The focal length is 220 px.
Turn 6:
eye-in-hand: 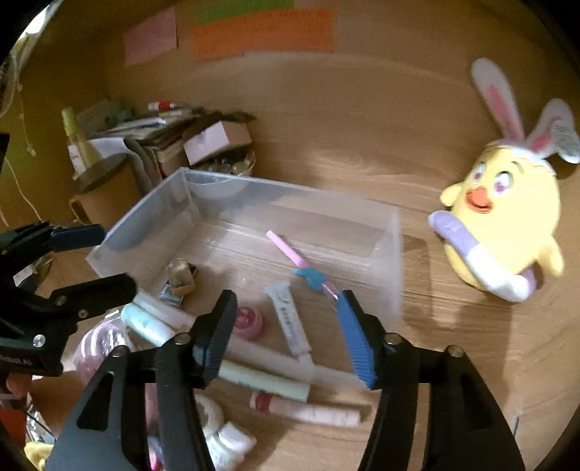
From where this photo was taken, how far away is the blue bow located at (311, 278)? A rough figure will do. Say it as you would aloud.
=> Twenty-two centimetres
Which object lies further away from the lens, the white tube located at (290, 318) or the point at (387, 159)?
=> The point at (387, 159)
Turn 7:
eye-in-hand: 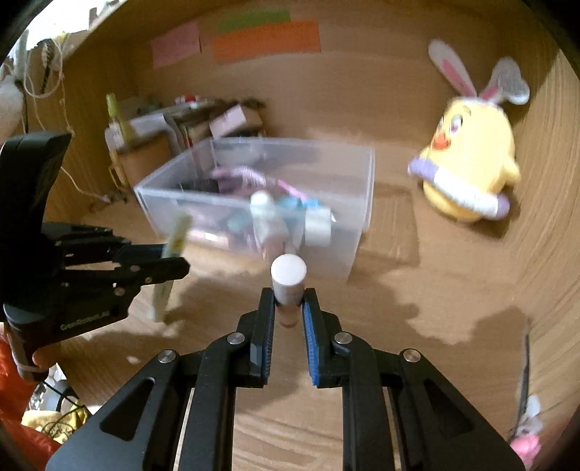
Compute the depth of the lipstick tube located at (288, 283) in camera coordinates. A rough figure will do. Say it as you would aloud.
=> Nine centimetres
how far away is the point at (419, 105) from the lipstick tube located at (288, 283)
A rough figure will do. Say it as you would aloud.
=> Thirty-eight centimetres
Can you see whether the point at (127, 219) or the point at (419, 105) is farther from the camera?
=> The point at (127, 219)
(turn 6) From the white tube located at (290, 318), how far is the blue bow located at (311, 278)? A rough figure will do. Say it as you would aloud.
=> Five centimetres
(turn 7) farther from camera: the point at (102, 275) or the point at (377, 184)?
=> The point at (377, 184)
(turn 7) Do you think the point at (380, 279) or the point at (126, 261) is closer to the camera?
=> The point at (126, 261)
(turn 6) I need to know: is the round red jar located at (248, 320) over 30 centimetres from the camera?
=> No
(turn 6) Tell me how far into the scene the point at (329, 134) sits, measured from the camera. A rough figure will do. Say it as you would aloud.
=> Twenty-eight centimetres
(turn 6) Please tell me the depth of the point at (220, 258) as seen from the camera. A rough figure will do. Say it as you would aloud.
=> Twenty-five centimetres
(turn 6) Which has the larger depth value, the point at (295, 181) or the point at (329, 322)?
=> The point at (295, 181)
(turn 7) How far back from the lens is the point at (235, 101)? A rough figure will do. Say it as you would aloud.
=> Thirty-four centimetres
